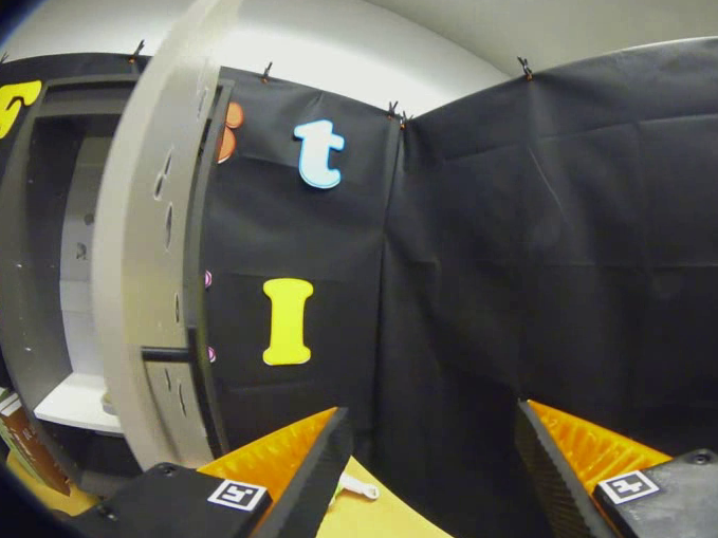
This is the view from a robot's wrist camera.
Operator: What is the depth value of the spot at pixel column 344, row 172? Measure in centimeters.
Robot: Along the camera's viewing axis, the spot at pixel column 344, row 172 is 124 cm out.
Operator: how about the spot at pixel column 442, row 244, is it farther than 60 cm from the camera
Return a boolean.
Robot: true
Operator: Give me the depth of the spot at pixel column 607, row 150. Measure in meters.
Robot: The depth of the spot at pixel column 607, row 150 is 0.64 m.
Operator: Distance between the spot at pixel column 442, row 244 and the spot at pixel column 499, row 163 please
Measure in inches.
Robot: A straight line from the spot at pixel column 442, row 244 to the spot at pixel column 499, row 163 would be 15 in long.
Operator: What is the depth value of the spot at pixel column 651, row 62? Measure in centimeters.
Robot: In camera coordinates, the spot at pixel column 651, row 62 has a depth of 48 cm.
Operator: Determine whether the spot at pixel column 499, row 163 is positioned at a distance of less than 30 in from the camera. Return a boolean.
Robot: false
